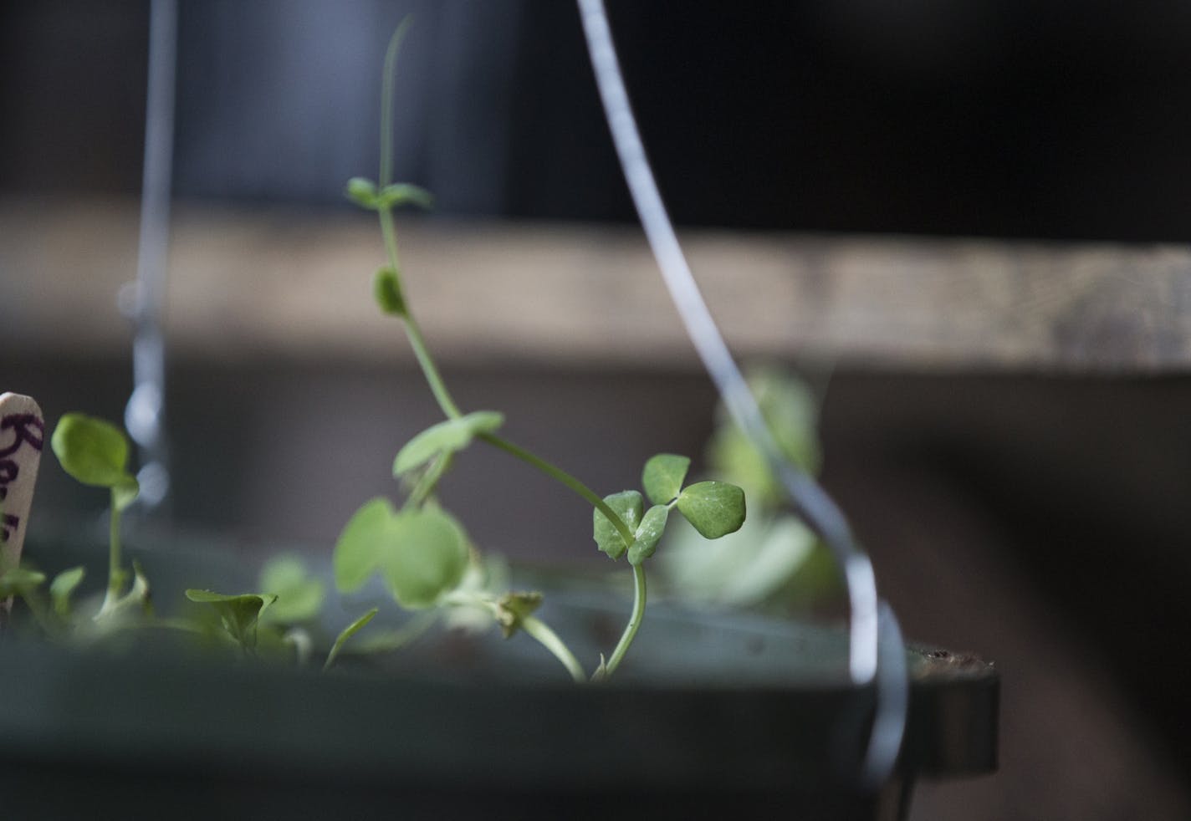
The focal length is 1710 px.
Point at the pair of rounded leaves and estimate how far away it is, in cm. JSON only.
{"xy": [663, 497], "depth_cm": 36.4}
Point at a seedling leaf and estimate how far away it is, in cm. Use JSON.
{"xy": [401, 553], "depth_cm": 32.3}
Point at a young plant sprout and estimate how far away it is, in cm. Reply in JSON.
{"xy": [426, 458], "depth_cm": 34.4}
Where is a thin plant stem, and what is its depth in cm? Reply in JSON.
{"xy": [413, 325], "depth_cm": 41.1}
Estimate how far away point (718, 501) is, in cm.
34.7
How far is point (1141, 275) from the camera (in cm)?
55.5
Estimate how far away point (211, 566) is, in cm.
53.3
